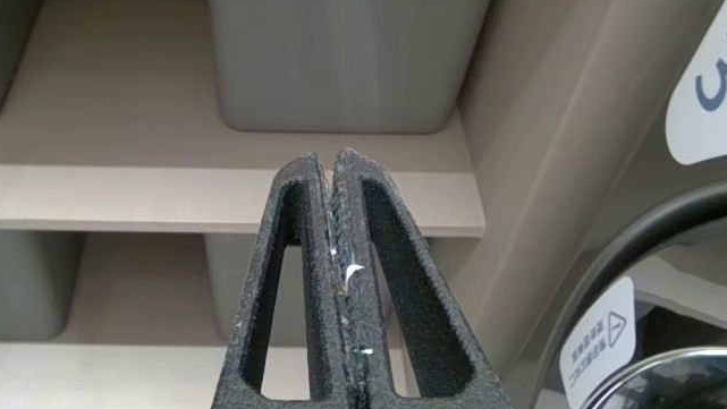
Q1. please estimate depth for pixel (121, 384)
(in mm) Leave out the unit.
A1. 963

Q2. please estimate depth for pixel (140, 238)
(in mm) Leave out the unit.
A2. 1113

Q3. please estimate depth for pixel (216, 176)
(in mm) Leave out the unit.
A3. 687

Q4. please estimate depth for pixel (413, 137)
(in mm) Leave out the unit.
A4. 745

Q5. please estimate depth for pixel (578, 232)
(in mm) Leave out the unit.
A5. 603

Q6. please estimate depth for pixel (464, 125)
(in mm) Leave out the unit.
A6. 748

